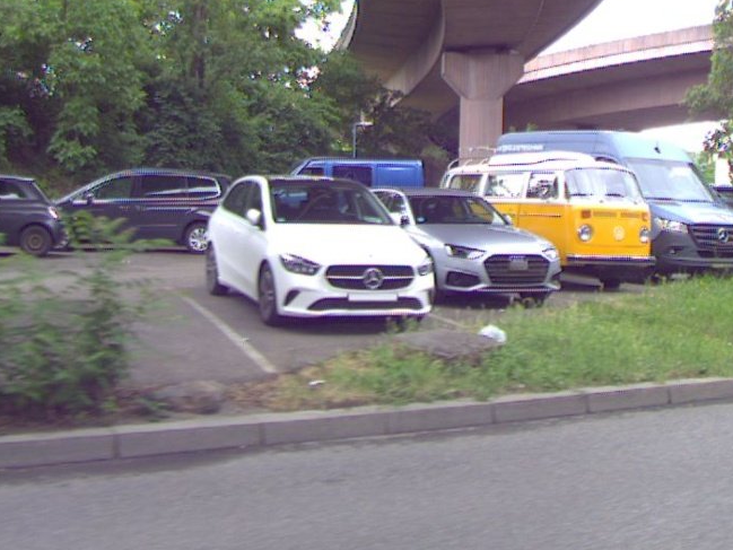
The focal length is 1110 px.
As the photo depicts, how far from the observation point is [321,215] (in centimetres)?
1220

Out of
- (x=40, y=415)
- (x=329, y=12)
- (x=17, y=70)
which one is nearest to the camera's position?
(x=40, y=415)

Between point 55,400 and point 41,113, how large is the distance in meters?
30.9

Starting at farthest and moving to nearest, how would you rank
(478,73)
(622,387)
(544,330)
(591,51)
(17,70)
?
1. (591,51)
2. (478,73)
3. (17,70)
4. (544,330)
5. (622,387)

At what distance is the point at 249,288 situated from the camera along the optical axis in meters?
12.4

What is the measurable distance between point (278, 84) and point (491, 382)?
39.5 metres

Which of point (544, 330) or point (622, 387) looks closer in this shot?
point (622, 387)

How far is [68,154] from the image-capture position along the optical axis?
3370 cm

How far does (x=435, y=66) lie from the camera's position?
201 feet

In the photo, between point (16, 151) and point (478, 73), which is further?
point (478, 73)

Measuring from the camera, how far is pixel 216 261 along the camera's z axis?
13837 millimetres

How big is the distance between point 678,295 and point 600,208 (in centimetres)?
231

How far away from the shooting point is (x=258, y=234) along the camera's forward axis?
12014 mm

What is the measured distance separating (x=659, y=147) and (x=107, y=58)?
65.8 ft

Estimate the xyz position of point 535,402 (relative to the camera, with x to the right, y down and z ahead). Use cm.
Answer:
(142, 103, 943)

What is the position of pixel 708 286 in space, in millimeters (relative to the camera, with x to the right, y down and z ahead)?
(4613, 137, 15005)

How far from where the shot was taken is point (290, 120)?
4749cm

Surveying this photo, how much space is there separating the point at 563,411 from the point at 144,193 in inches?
614

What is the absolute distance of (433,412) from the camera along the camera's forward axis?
8.85 m

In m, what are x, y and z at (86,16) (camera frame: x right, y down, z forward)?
(-8.59, -7.63, 33.77)

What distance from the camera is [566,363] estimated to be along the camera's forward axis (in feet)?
34.0

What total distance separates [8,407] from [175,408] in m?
1.15

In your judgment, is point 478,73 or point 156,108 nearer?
point 156,108
